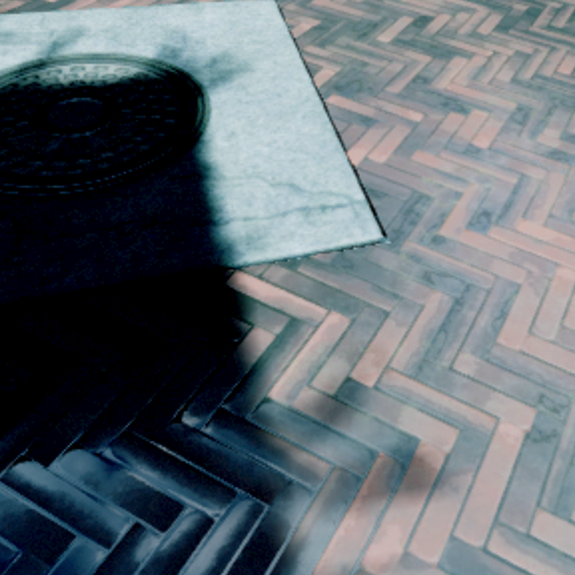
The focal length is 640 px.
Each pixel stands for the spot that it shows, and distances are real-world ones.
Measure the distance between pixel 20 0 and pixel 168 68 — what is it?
3.67ft

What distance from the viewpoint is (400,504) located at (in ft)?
5.35

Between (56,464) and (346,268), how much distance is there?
1.00 metres

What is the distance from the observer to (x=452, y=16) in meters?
3.46

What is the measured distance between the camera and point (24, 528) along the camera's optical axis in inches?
65.8

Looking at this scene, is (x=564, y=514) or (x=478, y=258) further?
(x=478, y=258)

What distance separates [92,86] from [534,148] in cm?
198

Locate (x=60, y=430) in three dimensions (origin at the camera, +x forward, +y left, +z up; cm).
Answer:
(183, 57, -36)

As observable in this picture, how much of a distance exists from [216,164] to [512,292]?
4.08 ft

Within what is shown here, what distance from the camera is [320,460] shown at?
67.8 inches

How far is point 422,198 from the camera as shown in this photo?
7.87 ft

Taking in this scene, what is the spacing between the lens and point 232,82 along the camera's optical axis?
297 centimetres

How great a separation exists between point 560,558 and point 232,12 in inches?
120

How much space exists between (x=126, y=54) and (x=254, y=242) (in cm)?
147

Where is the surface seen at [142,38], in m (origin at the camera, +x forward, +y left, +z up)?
(3.26, 0.71, 1.26)

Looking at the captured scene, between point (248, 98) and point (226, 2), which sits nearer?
point (248, 98)

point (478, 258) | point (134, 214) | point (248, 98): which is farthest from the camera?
point (248, 98)

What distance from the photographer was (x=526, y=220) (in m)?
2.29

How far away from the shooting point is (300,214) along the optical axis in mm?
2347

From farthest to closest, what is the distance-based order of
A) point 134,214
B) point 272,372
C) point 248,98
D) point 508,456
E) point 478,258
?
point 248,98
point 134,214
point 478,258
point 272,372
point 508,456

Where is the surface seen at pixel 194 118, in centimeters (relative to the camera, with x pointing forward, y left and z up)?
(278, 38, 73)

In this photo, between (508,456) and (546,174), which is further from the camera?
(546,174)

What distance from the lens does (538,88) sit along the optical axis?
2923 millimetres
